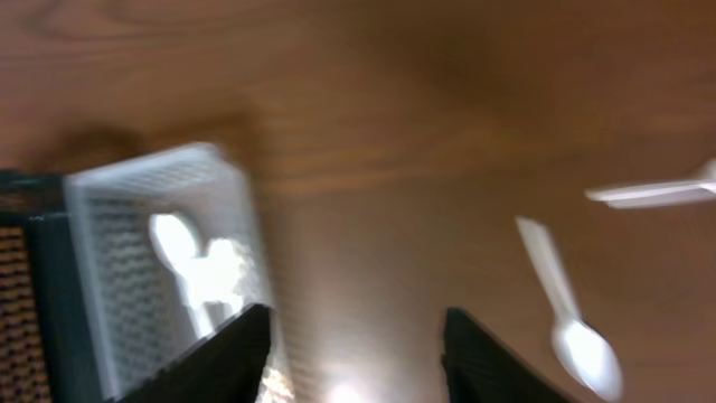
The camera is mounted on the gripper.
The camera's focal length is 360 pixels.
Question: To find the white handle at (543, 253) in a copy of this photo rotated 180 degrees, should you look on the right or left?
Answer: left

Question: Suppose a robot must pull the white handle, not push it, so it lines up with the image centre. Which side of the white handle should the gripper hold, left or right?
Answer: left

